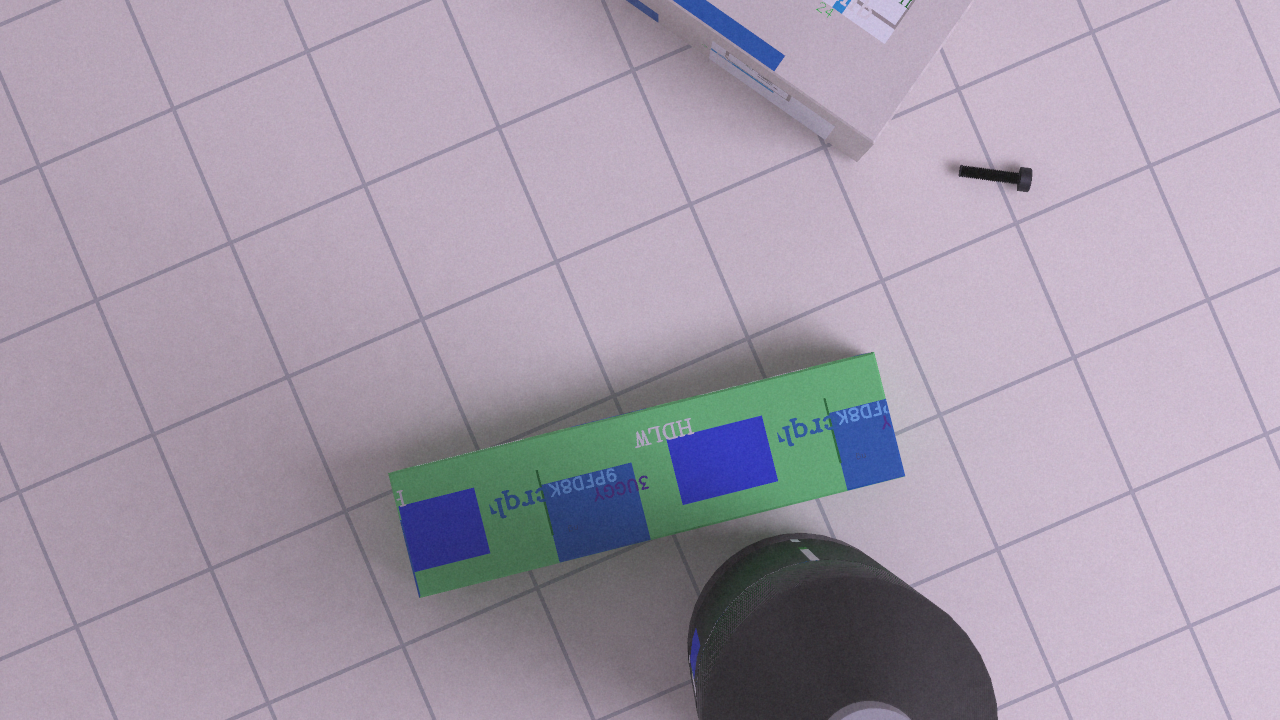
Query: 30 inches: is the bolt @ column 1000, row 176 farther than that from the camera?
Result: yes
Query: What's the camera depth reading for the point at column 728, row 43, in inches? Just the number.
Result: 35.8
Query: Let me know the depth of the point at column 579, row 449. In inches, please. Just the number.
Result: 37.0
